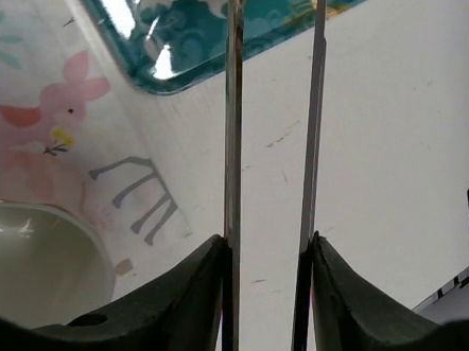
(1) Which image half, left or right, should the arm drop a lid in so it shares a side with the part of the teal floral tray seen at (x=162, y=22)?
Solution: Left.
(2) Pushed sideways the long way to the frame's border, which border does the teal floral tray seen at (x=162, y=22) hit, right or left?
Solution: Right.
